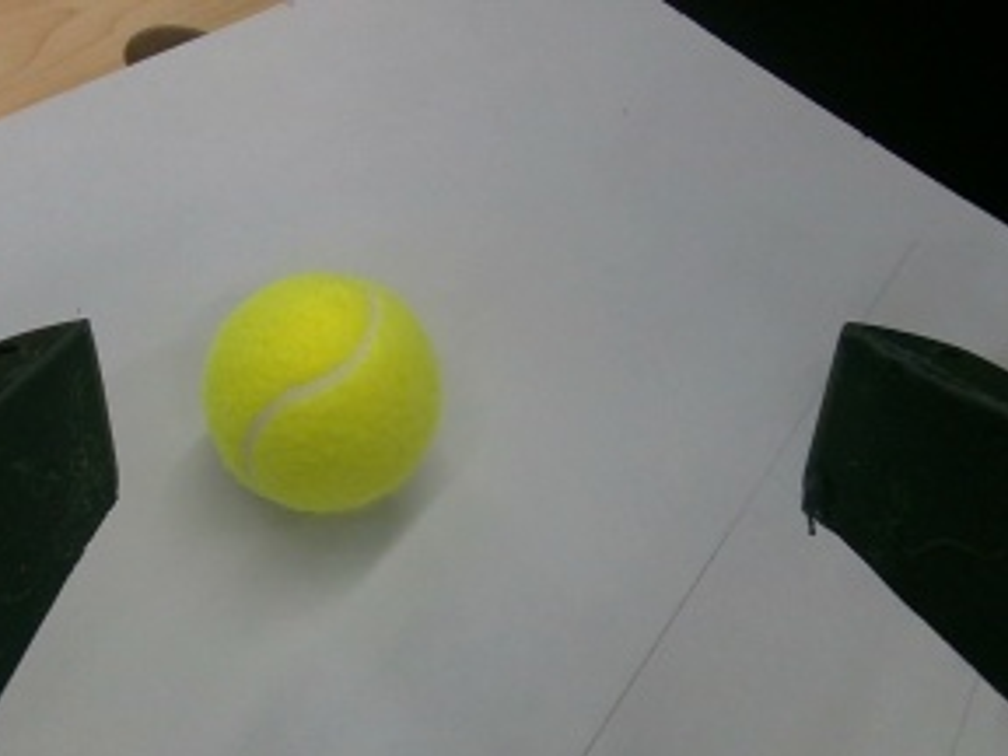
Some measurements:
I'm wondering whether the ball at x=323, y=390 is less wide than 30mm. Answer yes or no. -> no
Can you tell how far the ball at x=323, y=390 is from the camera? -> It's roughly 0.183m from the lens.
